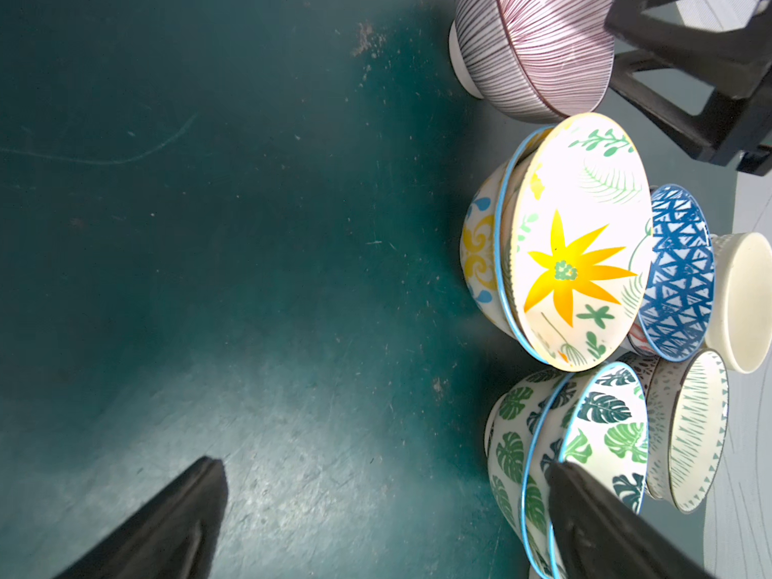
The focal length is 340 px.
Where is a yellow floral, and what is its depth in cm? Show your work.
Pixel: (575, 244)
Opposite edges: (564, 321), (591, 232)
Size in the image = √((591 - 564)² + (321 - 232)²) = 93 px
Real size ≈ 5.6 cm
Distance from the camera = focal length · real size / size in the image = 340 · 5.6 / 93 = 20.5 cm
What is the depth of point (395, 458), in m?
0.19
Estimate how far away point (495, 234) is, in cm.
14.9
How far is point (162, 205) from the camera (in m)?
0.12
